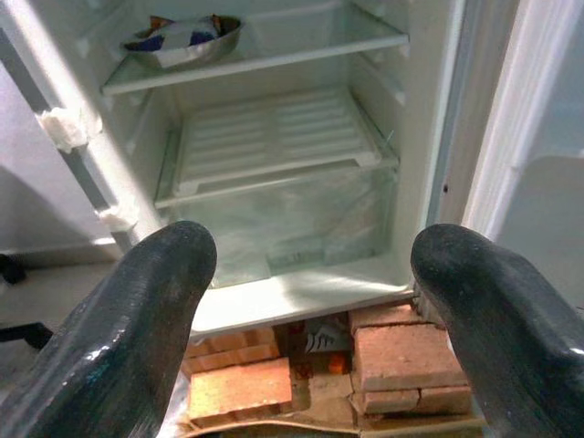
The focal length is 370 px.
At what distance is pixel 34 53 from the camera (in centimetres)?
33.5

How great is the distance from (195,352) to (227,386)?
0.103 metres

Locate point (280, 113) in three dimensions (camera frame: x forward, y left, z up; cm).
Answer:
(67.5, 2.7, 19.5)

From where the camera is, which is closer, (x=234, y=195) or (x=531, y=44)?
(x=531, y=44)

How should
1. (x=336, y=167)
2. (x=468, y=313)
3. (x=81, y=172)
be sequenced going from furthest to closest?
(x=336, y=167) > (x=81, y=172) > (x=468, y=313)

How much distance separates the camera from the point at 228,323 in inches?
26.24

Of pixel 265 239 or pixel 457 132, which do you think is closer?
pixel 457 132

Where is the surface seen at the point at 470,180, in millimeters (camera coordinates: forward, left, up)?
(415, -198, 45)

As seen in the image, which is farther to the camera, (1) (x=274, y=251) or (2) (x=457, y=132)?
(1) (x=274, y=251)

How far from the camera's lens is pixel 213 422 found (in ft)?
2.392

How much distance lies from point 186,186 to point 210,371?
17.29 inches

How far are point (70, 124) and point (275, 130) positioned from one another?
32.9cm

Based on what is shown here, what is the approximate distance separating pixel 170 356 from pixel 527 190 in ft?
1.223

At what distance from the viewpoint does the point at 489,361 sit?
0.072 metres

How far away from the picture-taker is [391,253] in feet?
2.335

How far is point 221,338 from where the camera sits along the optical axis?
71.6cm

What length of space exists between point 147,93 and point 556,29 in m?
0.539

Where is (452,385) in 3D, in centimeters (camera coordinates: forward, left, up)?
(64.6, -27.6, -29.1)

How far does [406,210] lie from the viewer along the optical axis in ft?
1.960

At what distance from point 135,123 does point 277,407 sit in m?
0.589

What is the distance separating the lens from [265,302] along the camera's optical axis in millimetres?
686

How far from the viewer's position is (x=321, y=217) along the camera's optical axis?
2.108 feet

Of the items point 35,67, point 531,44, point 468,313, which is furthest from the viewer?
point 35,67
